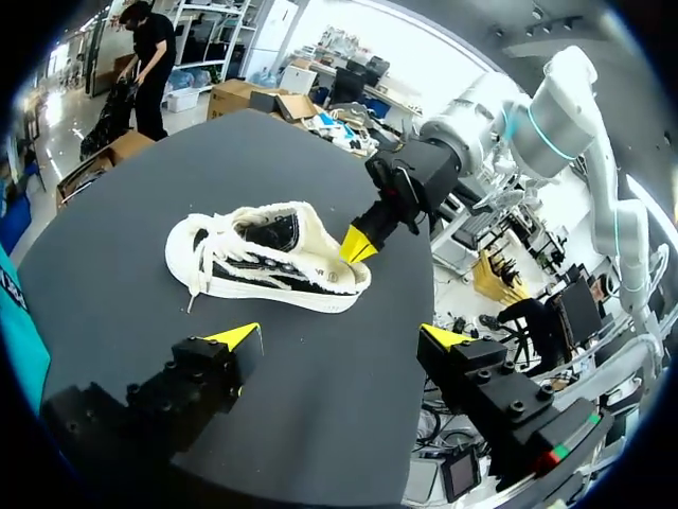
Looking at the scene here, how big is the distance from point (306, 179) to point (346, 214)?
11.9cm

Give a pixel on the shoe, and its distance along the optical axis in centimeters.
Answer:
(270, 260), 20.1 centimeters

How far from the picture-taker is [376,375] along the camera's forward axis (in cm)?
25.4

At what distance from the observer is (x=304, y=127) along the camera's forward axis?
1.25m

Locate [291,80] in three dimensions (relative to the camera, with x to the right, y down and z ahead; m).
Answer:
(-0.824, -2.819, 2.896)

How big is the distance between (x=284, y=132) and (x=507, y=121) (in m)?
0.57

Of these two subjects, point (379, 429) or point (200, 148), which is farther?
point (200, 148)

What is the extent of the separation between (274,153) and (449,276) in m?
1.81

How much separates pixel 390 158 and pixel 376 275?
19.2cm

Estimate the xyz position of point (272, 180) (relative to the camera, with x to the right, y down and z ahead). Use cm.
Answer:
(-13.4, -13.3, 41.1)

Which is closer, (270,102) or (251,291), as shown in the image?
(251,291)

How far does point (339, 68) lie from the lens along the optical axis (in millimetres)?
2494

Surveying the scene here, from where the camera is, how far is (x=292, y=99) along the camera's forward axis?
1220mm

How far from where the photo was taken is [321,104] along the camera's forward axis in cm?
365.8

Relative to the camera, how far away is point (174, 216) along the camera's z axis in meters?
0.27

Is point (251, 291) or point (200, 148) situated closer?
point (251, 291)

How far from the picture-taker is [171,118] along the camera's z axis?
1643mm

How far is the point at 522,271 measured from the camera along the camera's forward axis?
9.604ft
